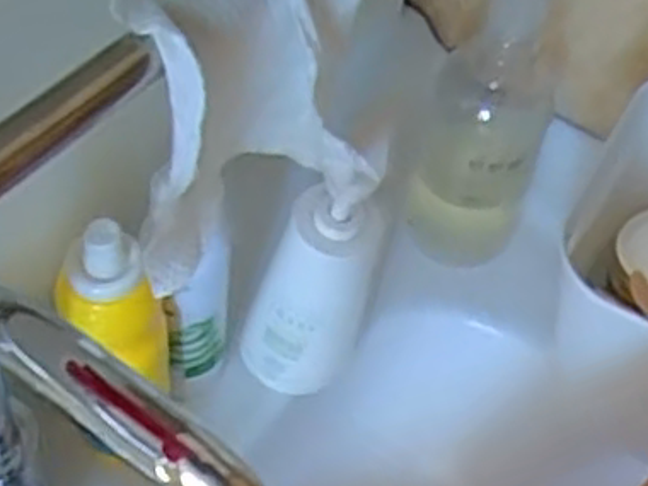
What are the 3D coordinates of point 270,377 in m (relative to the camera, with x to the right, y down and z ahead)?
(-0.029, 0.073, 0.584)

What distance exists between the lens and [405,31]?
71.5 cm

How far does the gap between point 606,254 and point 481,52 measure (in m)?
0.14

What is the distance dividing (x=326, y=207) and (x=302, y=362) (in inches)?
4.28

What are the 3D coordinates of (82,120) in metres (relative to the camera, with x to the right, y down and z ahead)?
(-0.076, -0.039, 0.337)

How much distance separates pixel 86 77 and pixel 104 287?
0.436 ft

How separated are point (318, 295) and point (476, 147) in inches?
6.37

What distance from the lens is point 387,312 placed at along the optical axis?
2.088ft

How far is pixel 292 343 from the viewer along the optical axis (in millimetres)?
560

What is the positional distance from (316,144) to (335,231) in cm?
4.9

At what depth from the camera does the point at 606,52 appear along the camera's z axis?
2.197ft

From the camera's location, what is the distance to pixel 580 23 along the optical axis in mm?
668

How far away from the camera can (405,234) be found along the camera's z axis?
2.171 ft

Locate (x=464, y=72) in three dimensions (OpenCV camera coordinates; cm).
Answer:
(8.0, -9.7, 60.7)

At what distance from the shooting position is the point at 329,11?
412 millimetres

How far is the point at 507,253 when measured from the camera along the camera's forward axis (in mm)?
656

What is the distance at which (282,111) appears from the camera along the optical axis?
46.2cm
